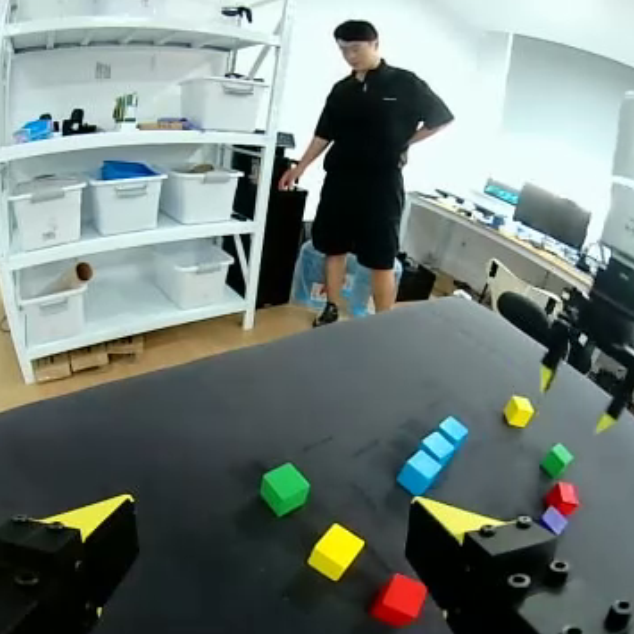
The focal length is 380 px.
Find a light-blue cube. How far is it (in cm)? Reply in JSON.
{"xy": [422, 468], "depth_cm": 33.4}
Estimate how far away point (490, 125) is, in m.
2.53
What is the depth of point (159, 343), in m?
1.70
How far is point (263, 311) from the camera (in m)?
2.07
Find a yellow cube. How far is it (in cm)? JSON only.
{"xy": [338, 545], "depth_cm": 26.3}
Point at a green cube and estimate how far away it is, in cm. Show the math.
Pixel: (283, 486)
Edge pixels: (263, 499), (305, 479)
Size in the image = sqrt((305 - 263)**2 + (499 - 479)**2) = 47 px
Real size ~ 4.0 cm
Depth = focal length * real size / size in the image = 380 * 4.0 / 47 = 32.3 cm
